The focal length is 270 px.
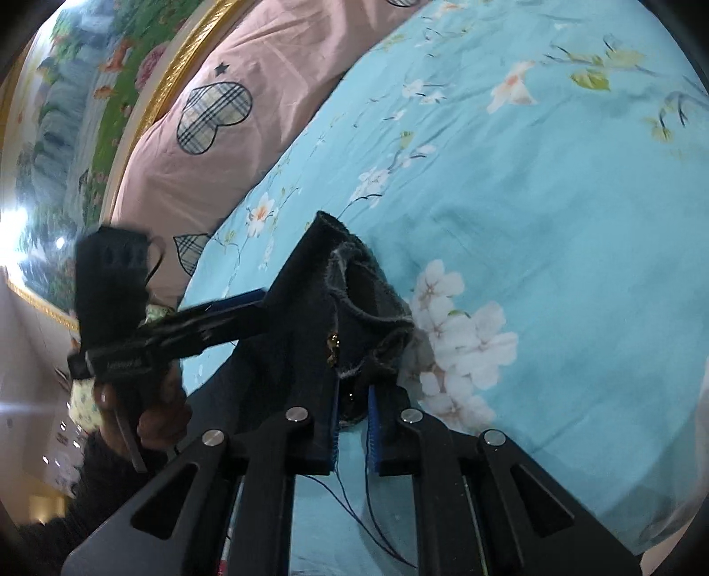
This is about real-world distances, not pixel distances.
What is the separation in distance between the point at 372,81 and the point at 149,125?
733 mm

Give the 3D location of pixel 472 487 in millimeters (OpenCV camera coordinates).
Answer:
(36, 59, 60)

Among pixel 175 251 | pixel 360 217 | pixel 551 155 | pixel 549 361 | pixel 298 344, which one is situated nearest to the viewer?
pixel 549 361

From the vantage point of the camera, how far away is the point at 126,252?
5.46 inches

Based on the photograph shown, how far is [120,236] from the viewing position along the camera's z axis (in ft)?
0.432

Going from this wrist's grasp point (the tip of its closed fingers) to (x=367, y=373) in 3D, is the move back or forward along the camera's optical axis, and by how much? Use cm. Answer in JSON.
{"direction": "back", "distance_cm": 2.7}

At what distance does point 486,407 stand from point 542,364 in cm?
2.4

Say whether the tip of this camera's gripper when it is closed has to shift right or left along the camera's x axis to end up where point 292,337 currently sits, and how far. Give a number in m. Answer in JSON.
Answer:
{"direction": "left", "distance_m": 0.041}

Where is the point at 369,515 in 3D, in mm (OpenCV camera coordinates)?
(8, 97, 88)

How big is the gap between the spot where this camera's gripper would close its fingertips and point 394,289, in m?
0.044

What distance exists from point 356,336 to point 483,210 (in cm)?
8.3

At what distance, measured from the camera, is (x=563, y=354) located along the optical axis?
0.066 m

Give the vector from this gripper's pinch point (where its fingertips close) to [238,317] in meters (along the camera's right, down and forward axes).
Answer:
(-0.070, -0.021, 0.025)

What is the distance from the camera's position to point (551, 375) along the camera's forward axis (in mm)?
66

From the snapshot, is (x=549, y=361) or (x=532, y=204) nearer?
(x=549, y=361)

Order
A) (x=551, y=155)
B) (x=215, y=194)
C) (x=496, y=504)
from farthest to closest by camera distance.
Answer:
(x=215, y=194), (x=551, y=155), (x=496, y=504)

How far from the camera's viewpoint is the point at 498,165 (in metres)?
0.114

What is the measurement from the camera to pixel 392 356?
0.106 m

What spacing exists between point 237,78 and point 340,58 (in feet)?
0.802

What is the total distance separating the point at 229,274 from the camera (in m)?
0.553

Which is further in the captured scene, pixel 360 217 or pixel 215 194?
pixel 215 194

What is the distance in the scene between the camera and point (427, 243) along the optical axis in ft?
0.445

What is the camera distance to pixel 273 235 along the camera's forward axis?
0.425 metres

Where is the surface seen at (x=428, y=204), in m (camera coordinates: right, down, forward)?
(0.044, -0.050, 0.147)

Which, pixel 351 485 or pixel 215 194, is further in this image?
pixel 215 194

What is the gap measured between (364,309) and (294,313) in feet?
0.261

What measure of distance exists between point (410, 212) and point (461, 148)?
0.177 ft
